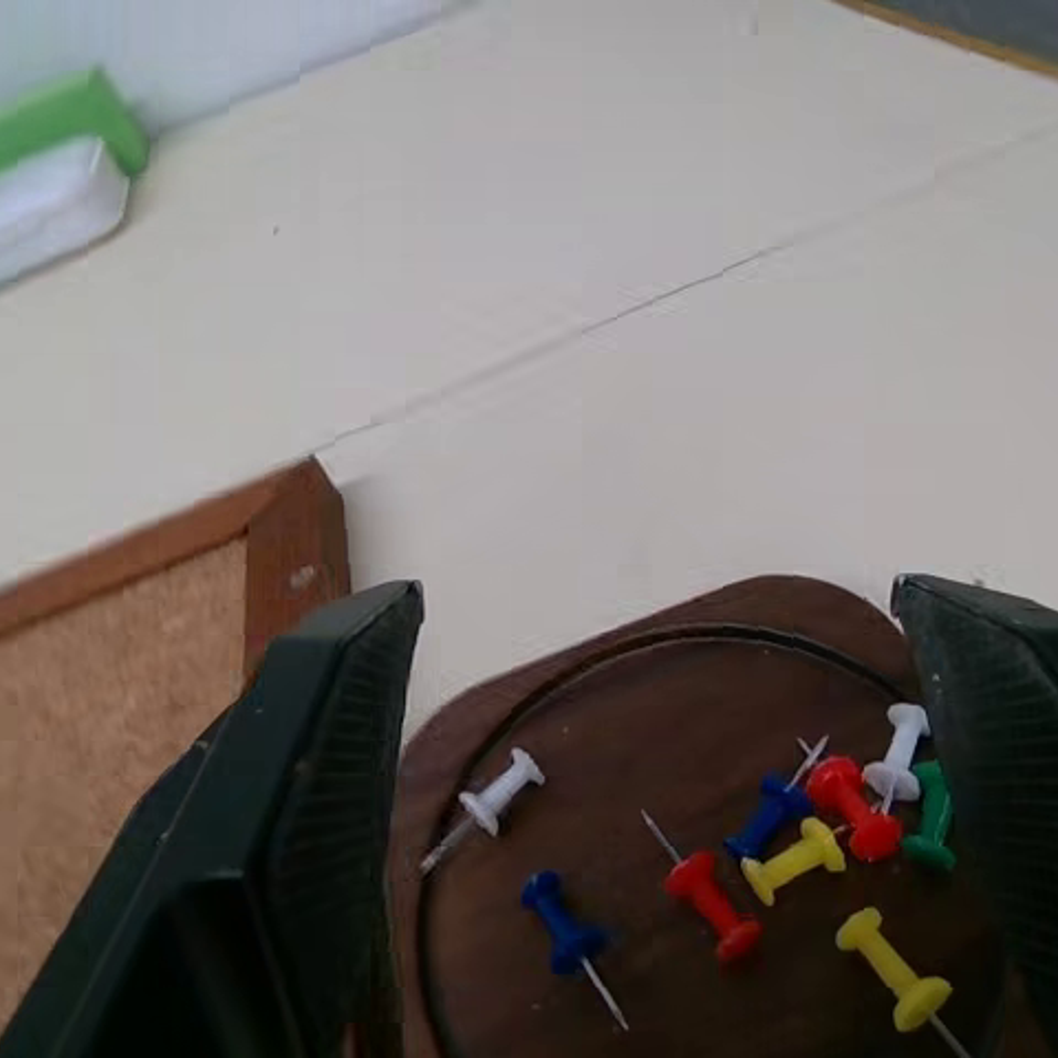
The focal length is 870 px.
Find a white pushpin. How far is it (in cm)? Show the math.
Position in the image: (490, 803)
Endpoints: (422, 871), (532, 761)
Size in pixels = √((532 − 422)² + (871 − 761)²) = 156 px
Physical size ≈ 2.5 cm
Distance = focal length × physical size / size in pixels = 870 × 2.5 / 156 = 13.9 cm
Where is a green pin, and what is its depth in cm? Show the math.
Position in the image: (926, 847)
Endpoints: (922, 764), (930, 867)
Size in pixels = √((930 − 922)² + (867 − 764)²) = 103 px
Physical size ≈ 1.5 cm
Distance = focal length × physical size / size in pixels = 870 × 1.5 / 103 = 12.7 cm
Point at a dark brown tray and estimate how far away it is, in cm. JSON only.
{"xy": [673, 728], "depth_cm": 14.8}
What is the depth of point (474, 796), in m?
0.14
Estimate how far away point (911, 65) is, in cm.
31.4
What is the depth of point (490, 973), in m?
0.13
